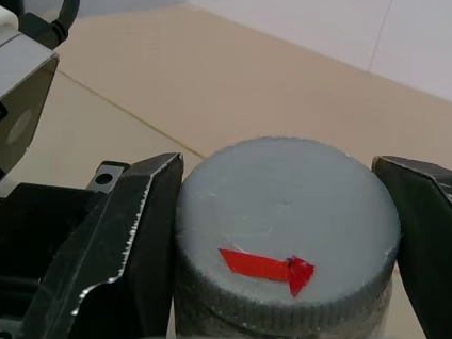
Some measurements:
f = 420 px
the grey lid located at (287, 232) grasp width: 4 cm
depth at the grey lid located at (287, 232): 8 cm
